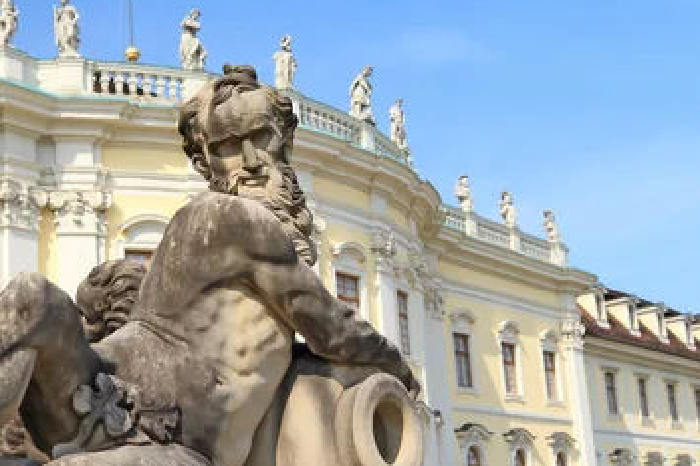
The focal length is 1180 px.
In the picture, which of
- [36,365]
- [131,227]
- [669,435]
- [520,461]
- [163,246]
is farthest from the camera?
[669,435]

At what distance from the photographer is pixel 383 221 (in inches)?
1012

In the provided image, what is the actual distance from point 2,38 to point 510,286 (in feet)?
57.6

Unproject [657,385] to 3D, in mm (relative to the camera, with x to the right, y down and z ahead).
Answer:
(10500, 5238, 41031)

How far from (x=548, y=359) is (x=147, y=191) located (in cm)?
1688

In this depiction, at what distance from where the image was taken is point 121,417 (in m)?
3.04

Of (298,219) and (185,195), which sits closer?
(298,219)

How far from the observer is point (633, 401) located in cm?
3935

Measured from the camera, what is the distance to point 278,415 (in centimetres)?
356

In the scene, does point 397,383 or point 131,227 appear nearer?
point 397,383

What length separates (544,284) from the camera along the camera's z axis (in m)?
35.0

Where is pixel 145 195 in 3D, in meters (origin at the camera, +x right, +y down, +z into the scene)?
(-3.73, -0.69, 21.45)

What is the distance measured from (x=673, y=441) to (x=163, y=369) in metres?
39.9

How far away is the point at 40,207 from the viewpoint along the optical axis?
20382 millimetres

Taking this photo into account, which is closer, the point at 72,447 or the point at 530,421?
the point at 72,447

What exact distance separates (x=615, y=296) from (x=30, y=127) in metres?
29.8

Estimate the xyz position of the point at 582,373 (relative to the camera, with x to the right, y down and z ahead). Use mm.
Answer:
(6841, 4168, 35290)

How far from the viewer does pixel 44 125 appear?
2065 centimetres

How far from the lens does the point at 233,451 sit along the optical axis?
3.36 meters

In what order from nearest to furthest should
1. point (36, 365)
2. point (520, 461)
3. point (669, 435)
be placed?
point (36, 365) < point (520, 461) < point (669, 435)

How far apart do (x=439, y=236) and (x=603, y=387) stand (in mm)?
10517

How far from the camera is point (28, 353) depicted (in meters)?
2.82

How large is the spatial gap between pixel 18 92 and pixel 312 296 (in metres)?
17.6
